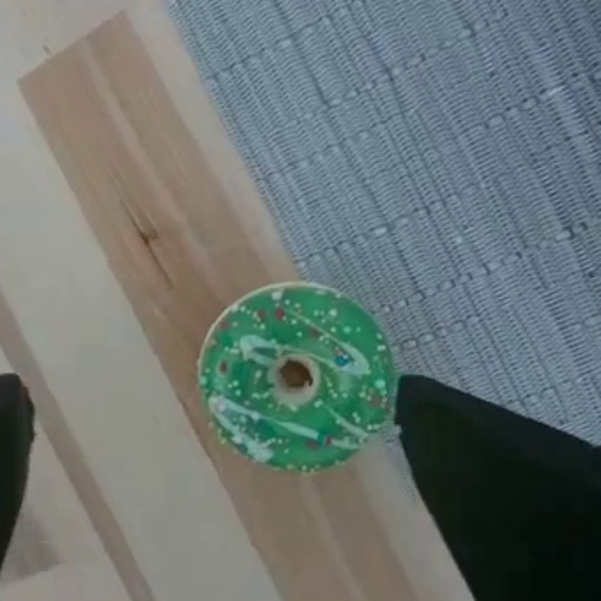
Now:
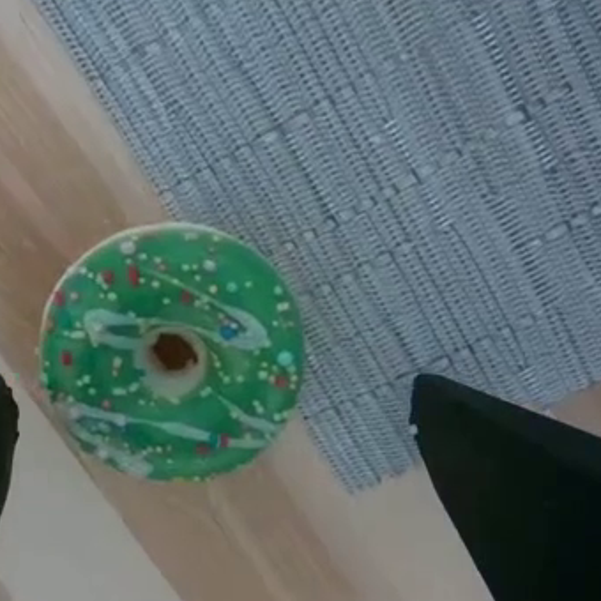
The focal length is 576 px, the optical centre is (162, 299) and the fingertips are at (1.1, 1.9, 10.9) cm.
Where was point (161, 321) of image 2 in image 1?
[292, 348]
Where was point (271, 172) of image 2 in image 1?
[378, 255]
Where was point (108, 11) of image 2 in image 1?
[275, 137]
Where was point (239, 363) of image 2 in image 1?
[346, 384]
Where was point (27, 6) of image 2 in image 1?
[220, 129]
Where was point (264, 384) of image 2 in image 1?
[362, 401]
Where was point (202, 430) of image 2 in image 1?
[313, 430]
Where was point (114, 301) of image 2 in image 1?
[263, 330]
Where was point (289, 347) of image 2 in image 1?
[383, 376]
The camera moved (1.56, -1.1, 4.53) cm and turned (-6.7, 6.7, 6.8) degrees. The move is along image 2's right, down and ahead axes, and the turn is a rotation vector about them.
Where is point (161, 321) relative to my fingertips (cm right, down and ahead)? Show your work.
Same point in image 1: (292, 348)
Lens distortion: small
Without the rotation = (292, 348) rotated by (6.7, -6.7, -6.8) degrees = (223, 269)
Shift in x = 223 - 161 = 62 px
Pixels from centre = 223 - 162 = 61 px
Depth = (focal length · move right - pixels from centre · move ahead) / shift = (576 · 1.56 - 61 · 4.53) / 62 = (898.56 - 276.33) / 62 = 622.23 / 62 = 10.0 cm
Right of the camera = (x - centre x) · depth / focal length = (161 - 162) · 10.0 / 576 = 0.0 cm
Down from the camera = (y - centre y) · depth / focal length = (321 - 299) · 10.0 / 576 = 0.4 cm
From the fingertips = (right, down, depth) - fingertips = (0.0, 0.4, 10.0) - (1.1, 1.9, 10.9) = (-1.1, -1.5, -0.9) cm
Would closing now pinch that exact spot? maybe
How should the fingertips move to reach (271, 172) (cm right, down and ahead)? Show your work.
Same point in image 1: (378, 255)
Lens distortion: small
Without the rotation = (378, 255) rotated by (6.7, -6.7, -6.8) degrees = (297, 168)
Shift in x = 297 - 271 = 26 px
Pixels from centre = 297 - 162 = 135 px
Depth = (focal length · move right - pixels from centre · move ahead) / shift = (576 · 1.56 - 135 · 4.53) / 26 = (898.56 - 611.55) / 26 = 287.01 / 26 = 11.0 cm
Right of the camera = (x - centre x) · depth / focal length = (271 - 162) · 11.0 / 576 = 2.1 cm
Down from the camera = (y - centre y) · depth / focal length = (172 - 299) · 11.0 / 576 = -2.4 cm
From the fingertips = (right, down, depth) - fingertips = (2.1, -2.4, 11.0) - (1.1, 1.9, 10.9) = (1.0, -4.3, 0.1) cm
Would closing now pinch that exact spot? no
